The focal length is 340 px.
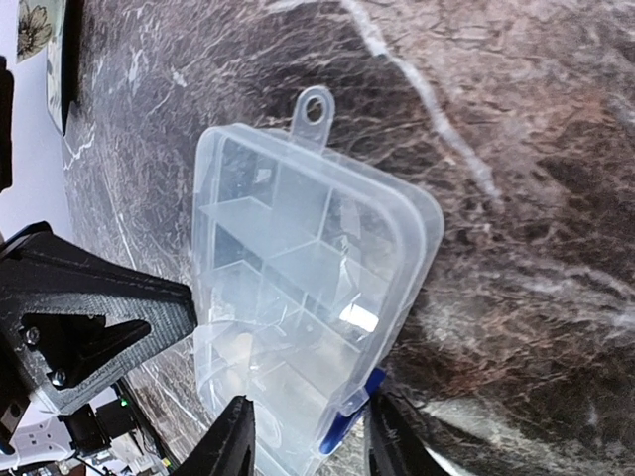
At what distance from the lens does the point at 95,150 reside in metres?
0.255

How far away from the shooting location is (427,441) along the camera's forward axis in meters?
0.084

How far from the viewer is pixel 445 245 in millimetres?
69

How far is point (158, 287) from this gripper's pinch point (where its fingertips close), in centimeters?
6.5

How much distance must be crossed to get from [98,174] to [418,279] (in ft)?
0.958

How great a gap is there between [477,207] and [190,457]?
0.264 feet

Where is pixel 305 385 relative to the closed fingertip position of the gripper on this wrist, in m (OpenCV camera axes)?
(-0.001, -0.006, 0.007)

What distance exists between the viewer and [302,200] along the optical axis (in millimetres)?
83

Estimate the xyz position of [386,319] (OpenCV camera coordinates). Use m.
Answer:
(0.018, 0.019, 0.077)

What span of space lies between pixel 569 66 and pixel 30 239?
17.8cm

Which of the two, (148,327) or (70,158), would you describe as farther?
(70,158)

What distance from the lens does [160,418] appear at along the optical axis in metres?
0.353

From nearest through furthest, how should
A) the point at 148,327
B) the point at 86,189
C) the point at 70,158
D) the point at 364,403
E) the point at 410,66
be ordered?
the point at 410,66 → the point at 364,403 → the point at 148,327 → the point at 86,189 → the point at 70,158

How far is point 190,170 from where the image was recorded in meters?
0.136

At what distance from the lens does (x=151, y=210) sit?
180mm

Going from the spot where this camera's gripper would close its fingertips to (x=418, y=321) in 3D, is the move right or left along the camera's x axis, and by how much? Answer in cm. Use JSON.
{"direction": "right", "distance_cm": 2.6}

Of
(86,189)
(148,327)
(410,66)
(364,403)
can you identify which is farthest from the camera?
(86,189)

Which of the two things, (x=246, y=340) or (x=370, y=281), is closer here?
(x=370, y=281)

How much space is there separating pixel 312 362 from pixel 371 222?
0.048m

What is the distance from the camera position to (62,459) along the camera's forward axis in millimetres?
332

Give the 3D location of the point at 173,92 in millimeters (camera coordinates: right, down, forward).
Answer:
(-60, -65, 134)

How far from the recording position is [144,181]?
0.179 m

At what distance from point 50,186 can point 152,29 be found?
0.479 meters

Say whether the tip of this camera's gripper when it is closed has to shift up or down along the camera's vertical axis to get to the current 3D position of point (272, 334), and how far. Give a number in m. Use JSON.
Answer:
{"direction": "up", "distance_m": 0.022}

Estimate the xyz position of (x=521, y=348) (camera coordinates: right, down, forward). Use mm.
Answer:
(46, 24, 61)

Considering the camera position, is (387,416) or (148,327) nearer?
(387,416)

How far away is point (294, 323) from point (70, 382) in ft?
0.315
